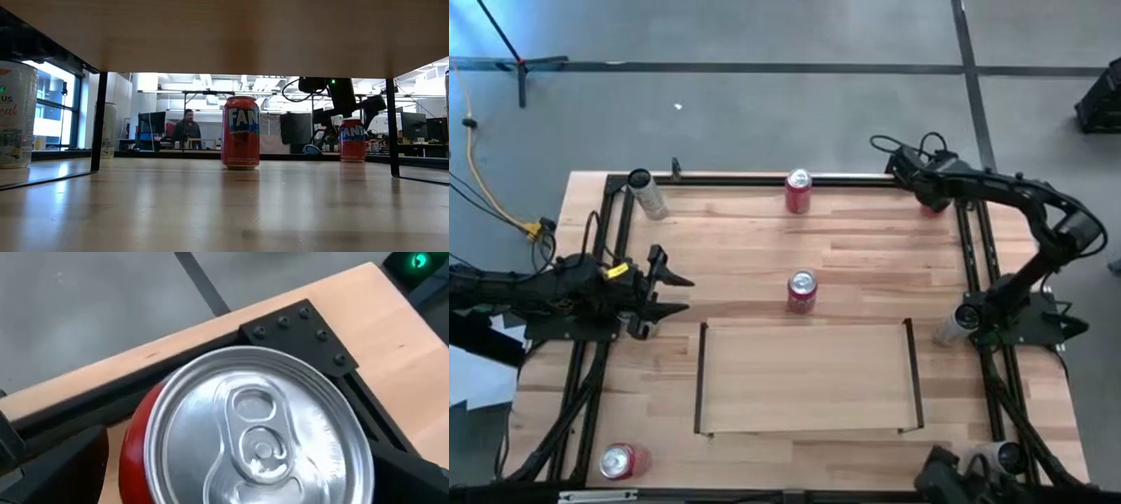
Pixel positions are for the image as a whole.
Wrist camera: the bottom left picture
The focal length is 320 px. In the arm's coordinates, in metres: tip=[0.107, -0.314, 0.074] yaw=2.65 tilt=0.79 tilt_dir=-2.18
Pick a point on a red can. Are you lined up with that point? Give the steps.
Red can: pixel (258, 449)
Spot straight below the gripper: (225, 439)
Error right in the image ≈ 0.001 m
Error up in the image ≈ -0.011 m
Image right, in the arm's axes = (cos(yaw), sin(yaw)) = (cos(2.65), sin(2.65)) = (-0.882, 0.472)
Image up, in the arm's axes = (-sin(yaw), cos(yaw)) = (-0.472, -0.882)
Move = error right · image right + error up · image up = 0.001 · (-0.882, 0.472) + (-0.011) · (-0.472, -0.882) = (0.004, 0.010) m
Target = tip + move = (0.107, -0.314) + (0.004, 0.010) = (0.111, -0.304) m
Length of the move = √(0.004² + 0.010²) = 0.011 m
Lined up (within 0.02 m)? 0.011 < 0.02, so yes
